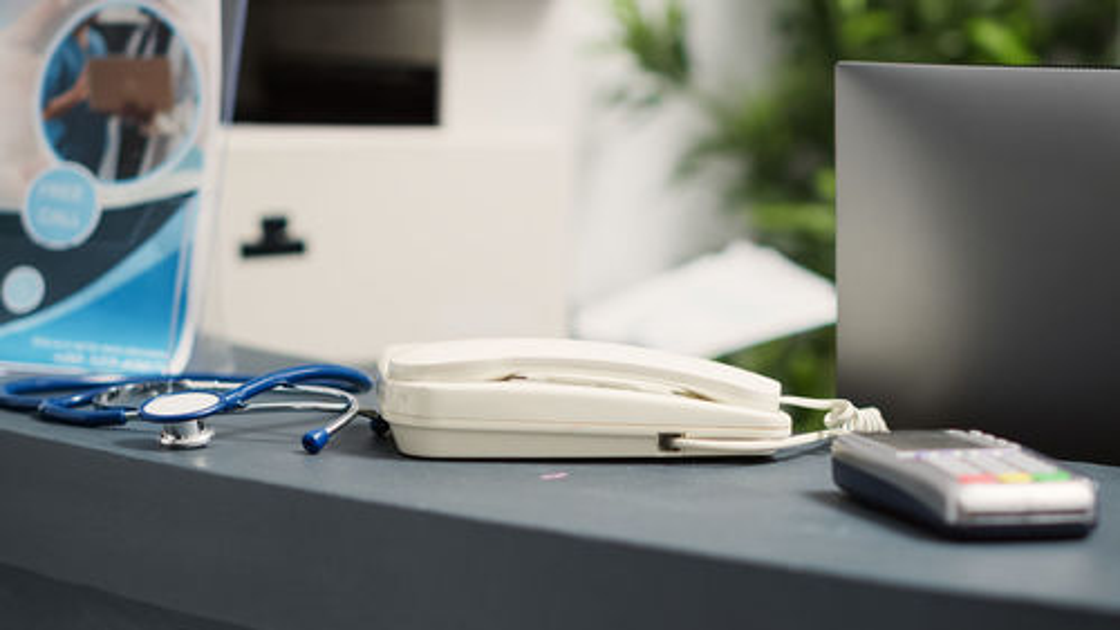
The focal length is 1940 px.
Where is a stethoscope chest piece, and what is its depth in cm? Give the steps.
Location: (182, 418)
Endpoints: (144, 418), (220, 406)
Span in the image = √((220 - 144)² + (418 - 406)²) = 77 px
Physical span ≈ 4.1 cm
Distance = focal length × physical span / span in the image = 1940 × 4.1 / 77 = 103.3 cm
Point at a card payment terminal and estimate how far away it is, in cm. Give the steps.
Location: (964, 483)
Endpoints: (834, 458), (1096, 510)
Span in the image = √((1096 - 834)² + (510 - 458)²) = 267 px
Physical span ≈ 12.3 cm
Distance = focal length × physical span / span in the image = 1940 × 12.3 / 267 = 89.4 cm
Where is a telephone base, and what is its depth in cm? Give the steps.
Location: (543, 442)
Endpoints: (395, 438), (771, 451)
Span in the image = √((771 - 395)² + (451 - 438)²) = 376 px
Physical span ≈ 19.7 cm
Distance = focal length × physical span / span in the image = 1940 × 19.7 / 376 = 101.6 cm
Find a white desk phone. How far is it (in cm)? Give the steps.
Location: (588, 402)
Endpoints: (381, 393), (883, 424)
Span in the image = √((883 - 381)² + (424 - 393)²) = 503 px
Physical span ≈ 26.4 cm
Distance = focal length × physical span / span in the image = 1940 × 26.4 / 503 = 101.8 cm
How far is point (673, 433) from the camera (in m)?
1.02
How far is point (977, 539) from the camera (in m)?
0.88
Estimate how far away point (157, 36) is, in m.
1.24
